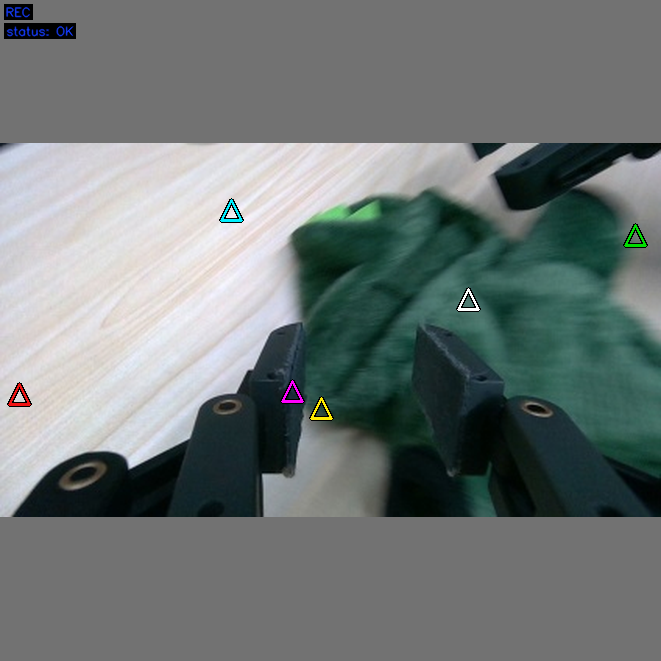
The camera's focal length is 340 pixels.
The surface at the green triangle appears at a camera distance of 22.0 centimeters.
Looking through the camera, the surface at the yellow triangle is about 14.2 centimeters away.
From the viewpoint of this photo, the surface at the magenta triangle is 8.0 centimeters away.
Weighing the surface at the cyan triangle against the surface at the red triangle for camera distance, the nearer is the surface at the red triangle.
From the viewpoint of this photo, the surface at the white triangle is 14.3 centimeters away.
